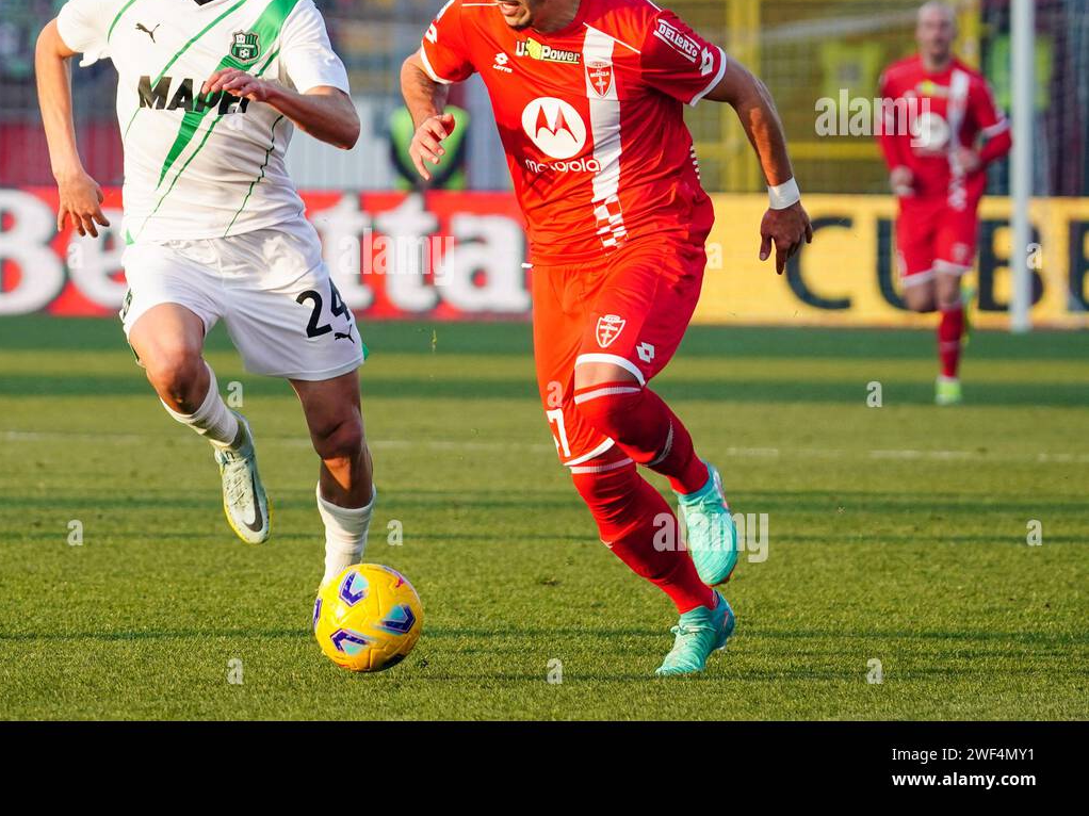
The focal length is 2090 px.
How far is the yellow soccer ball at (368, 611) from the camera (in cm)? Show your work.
Endpoints: (313, 616), (423, 616)
Physical size ≈ 28.4 cm
Apparent size = 423 − 313 = 110 px
Distance from the camera = focal length × physical size / apparent size = 2090 × 28.4 / 110 = 539.6 cm
